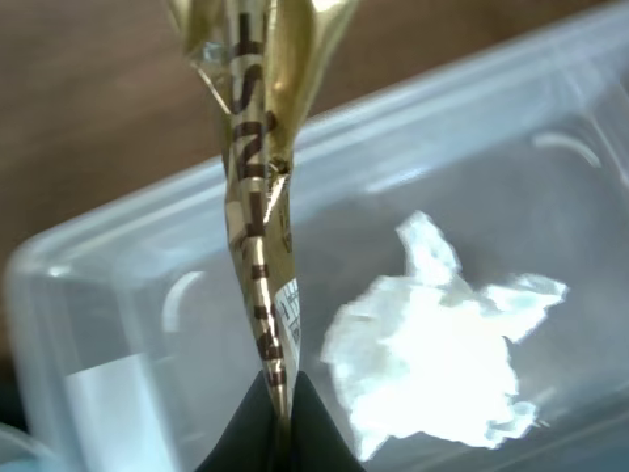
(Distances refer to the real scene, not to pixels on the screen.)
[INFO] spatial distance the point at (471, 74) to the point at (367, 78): 0.066m
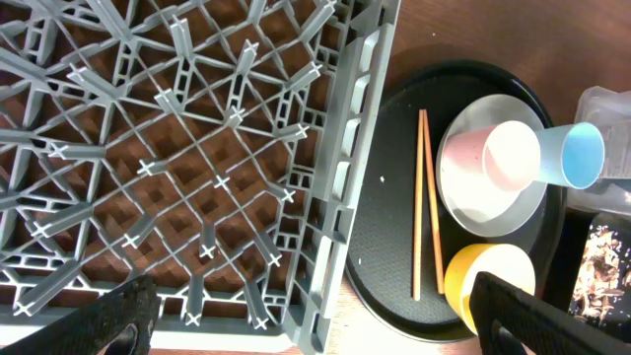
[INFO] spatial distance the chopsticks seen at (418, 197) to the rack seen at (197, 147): 0.265m
